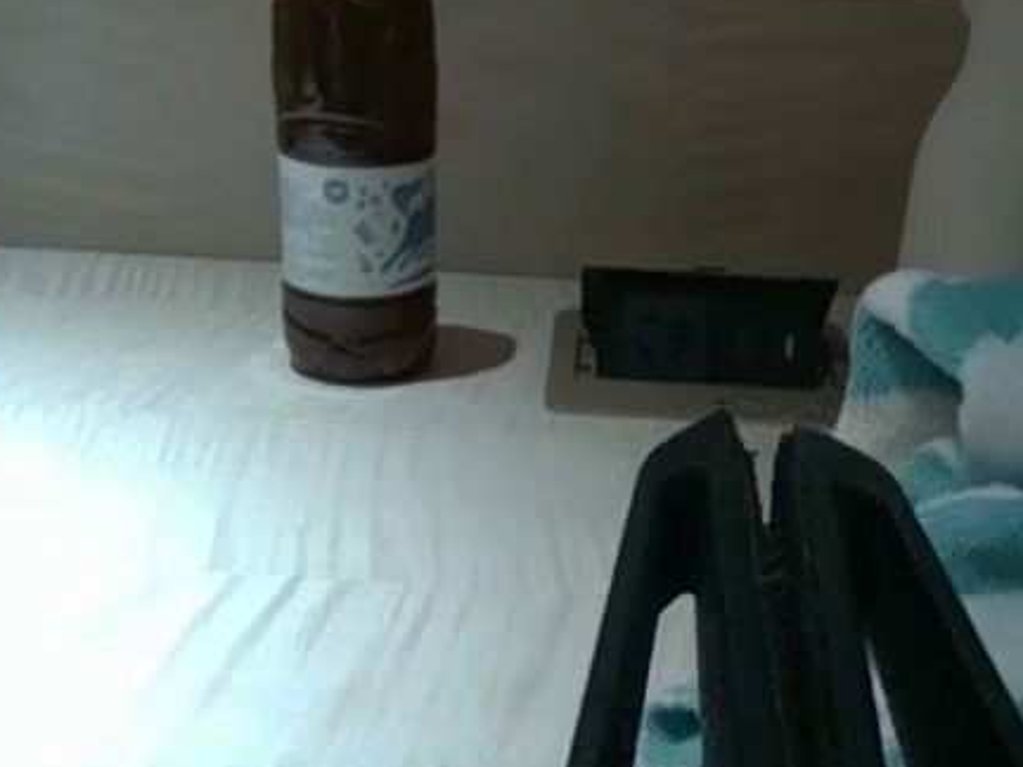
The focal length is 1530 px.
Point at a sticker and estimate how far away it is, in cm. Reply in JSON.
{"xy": [358, 214], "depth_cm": 60.1}
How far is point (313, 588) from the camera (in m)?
0.486
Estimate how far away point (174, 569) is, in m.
0.489
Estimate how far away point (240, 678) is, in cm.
43.5
